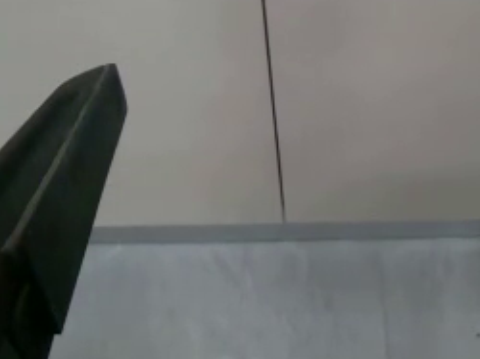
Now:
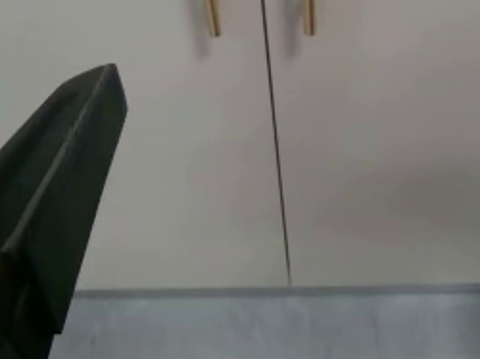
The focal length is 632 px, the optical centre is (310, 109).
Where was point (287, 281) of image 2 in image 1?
[280, 217]
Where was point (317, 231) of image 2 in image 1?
[315, 151]
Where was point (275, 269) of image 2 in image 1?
[267, 201]
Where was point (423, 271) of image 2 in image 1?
[434, 205]
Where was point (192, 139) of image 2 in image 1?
[168, 26]
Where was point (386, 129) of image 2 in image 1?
[395, 15]
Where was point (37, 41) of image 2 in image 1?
out of view
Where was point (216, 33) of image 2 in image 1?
out of view
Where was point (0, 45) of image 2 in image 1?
out of view
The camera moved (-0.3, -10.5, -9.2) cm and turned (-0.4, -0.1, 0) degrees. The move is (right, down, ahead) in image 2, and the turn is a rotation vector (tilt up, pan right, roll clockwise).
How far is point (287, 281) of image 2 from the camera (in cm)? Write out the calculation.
In image 1: (280, 217)
Lens distortion: small
Corrected for the turn = (280, 217) rotated by (0.4, 0.1, 0) degrees = (281, 212)
Disparity in y = 212 − 281 = -69 px
Pixels from centre = 212 − 109 = 103 px
Depth = (focal length × move down − pixels from centre × move ahead) / disparity = (632 × (-10.5) − 103 × (-9.2)) / (-69) = (-6636 − (-947.6)) / (-69) = -5688.4 / (-69) = 82.4 cm
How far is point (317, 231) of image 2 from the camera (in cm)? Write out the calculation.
In image 1: (315, 151)
Lens distortion: small
Corrected for the turn = (315, 151) rotated by (0.4, 0.1, 0) degrees = (316, 147)
Disparity in y = 147 − 231 = -84 px
Pixels from centre = 147 − 109 = 38 px
Depth = (focal length × move down − pixels from centre × move ahead) / disparity = (632 × (-10.5) − 38 × (-9.2)) / (-84) = (-6636 − (-349.6)) / (-84) = -6286.4 / (-84) = 74.8 cm
